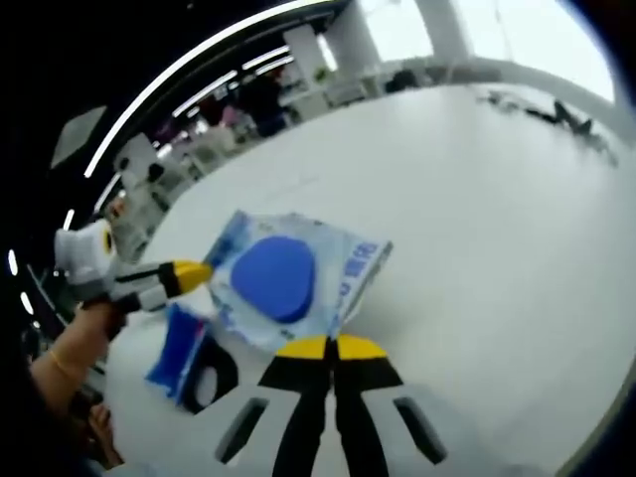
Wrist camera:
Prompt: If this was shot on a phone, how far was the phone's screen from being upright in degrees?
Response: 40

